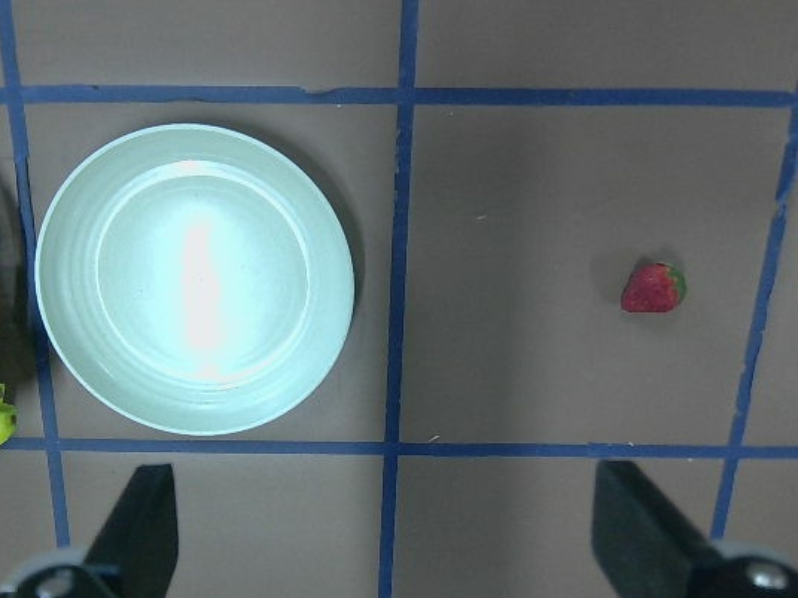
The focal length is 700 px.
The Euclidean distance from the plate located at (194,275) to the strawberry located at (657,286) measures 11 inches.
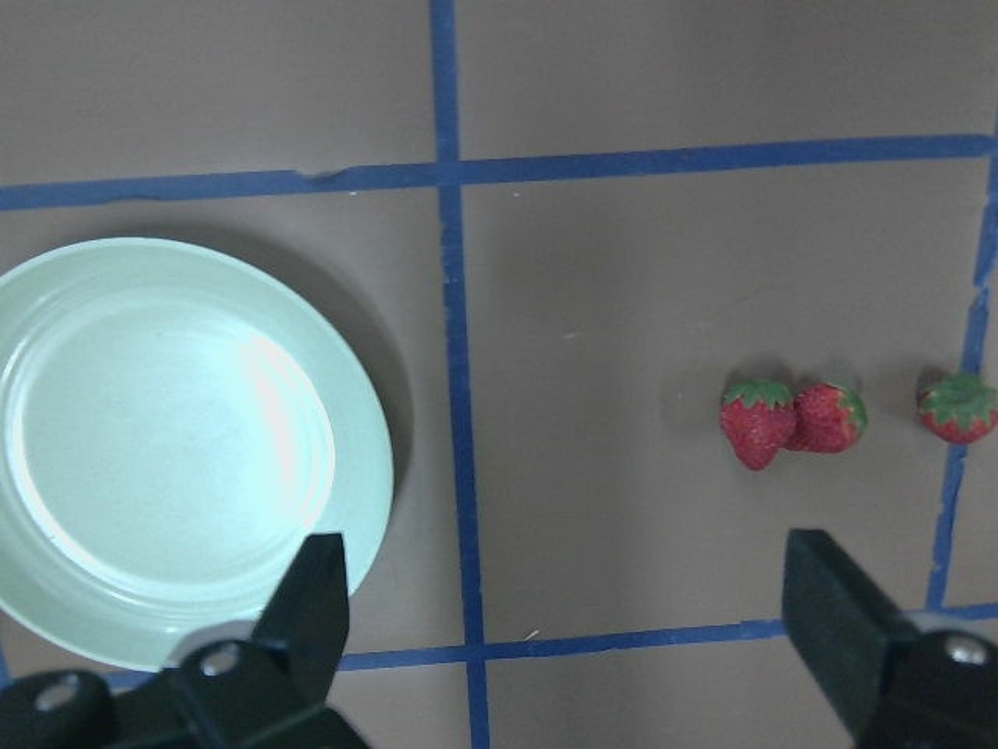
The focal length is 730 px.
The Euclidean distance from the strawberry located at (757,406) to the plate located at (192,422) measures 10 inches.
